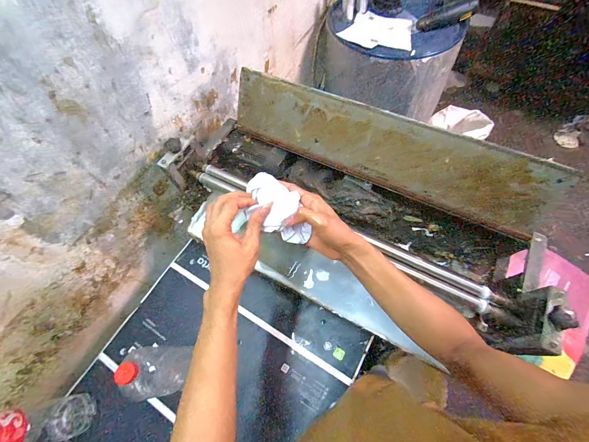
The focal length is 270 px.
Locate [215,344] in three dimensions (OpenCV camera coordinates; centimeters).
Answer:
(-9.4, 14.6, 33.3)

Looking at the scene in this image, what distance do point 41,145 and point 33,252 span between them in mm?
228

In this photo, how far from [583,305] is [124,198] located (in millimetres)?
1381

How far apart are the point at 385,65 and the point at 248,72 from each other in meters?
0.611

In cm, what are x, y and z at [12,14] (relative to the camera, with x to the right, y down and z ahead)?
(-43.0, -31.6, 42.4)

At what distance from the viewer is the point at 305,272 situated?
74.8cm

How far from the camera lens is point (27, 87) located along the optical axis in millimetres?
475

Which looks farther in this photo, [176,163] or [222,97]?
[222,97]

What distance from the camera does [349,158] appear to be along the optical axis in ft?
2.355

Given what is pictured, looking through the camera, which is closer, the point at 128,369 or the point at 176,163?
the point at 128,369

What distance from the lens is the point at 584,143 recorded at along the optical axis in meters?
1.811

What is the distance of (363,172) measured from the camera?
2.347 ft

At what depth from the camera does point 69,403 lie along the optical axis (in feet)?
2.263

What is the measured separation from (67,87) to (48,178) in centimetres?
18.1

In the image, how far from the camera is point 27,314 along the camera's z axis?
63.5 cm

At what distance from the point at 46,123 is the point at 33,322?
0.458 metres

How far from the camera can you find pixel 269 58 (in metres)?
1.051

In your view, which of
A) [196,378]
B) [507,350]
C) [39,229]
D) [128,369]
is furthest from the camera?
[39,229]

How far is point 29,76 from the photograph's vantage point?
472mm

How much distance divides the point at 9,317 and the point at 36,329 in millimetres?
80

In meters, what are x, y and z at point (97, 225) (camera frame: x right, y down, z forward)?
(-0.486, 0.011, 0.692)

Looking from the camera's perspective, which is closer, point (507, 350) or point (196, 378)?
point (196, 378)

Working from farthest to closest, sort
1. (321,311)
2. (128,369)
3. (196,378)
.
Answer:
(321,311), (128,369), (196,378)
